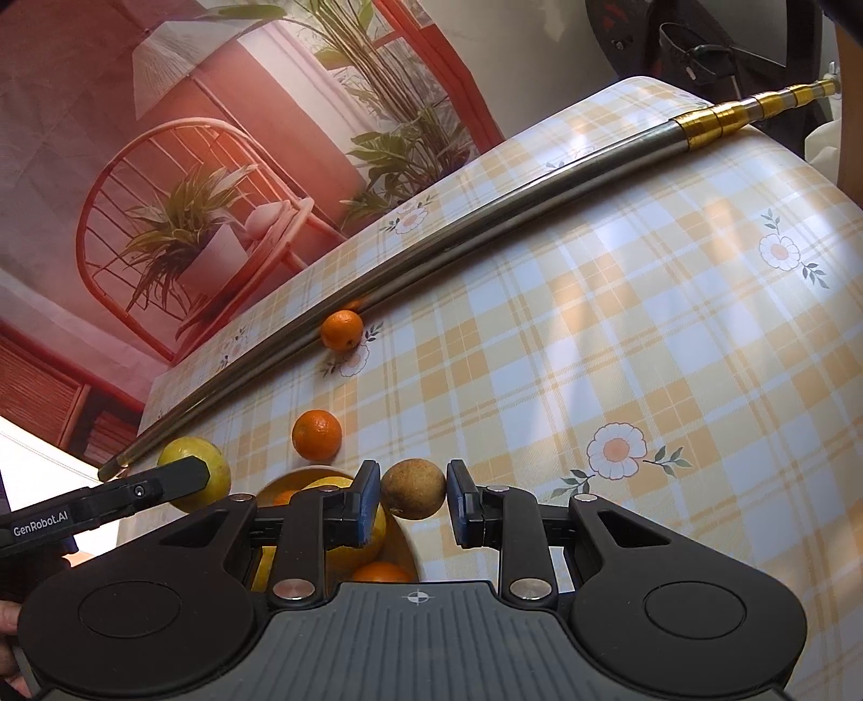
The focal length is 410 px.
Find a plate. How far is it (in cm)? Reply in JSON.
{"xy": [402, 534], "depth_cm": 19.5}
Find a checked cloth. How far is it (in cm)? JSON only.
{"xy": [648, 335], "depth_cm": 19.6}
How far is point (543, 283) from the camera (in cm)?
25.4
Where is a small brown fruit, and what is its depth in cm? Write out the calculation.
Pixel: (413, 488)
Edge pixels: (413, 458), (413, 520)
Size in pixels = 520 - 458 = 62 px
Actual size ≈ 2.1 cm
Distance from the camera = focal length · actual size / size in pixels = 410 · 2.1 / 62 = 13.9 cm
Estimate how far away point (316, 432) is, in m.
0.274
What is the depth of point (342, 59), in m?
0.592
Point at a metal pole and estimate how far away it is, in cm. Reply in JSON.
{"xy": [486, 227], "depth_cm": 28.5}
